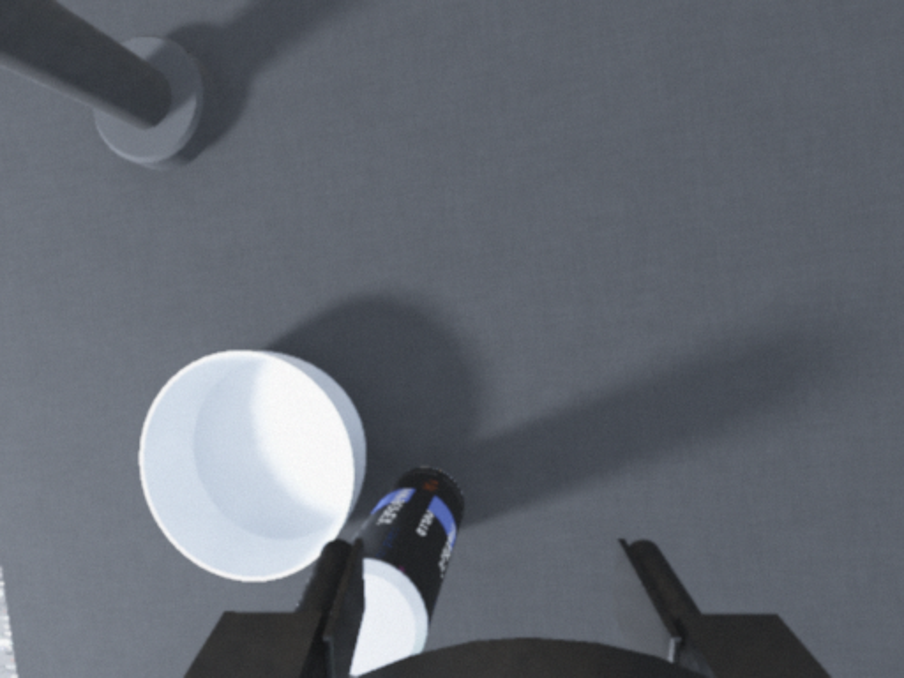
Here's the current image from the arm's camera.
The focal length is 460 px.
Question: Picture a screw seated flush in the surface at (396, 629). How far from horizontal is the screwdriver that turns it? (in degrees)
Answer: 90

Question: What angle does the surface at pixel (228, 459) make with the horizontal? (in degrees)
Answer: 0

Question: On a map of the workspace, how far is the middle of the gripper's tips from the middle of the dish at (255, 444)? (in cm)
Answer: 17.4

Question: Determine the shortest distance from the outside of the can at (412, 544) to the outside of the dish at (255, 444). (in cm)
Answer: 1.6

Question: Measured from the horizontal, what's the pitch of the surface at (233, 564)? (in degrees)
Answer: 87

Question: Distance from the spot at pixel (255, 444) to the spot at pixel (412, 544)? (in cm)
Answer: 17.4

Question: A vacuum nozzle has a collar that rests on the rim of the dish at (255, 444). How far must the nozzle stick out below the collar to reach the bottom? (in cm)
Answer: 4.0

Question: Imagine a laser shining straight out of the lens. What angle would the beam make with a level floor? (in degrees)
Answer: 81

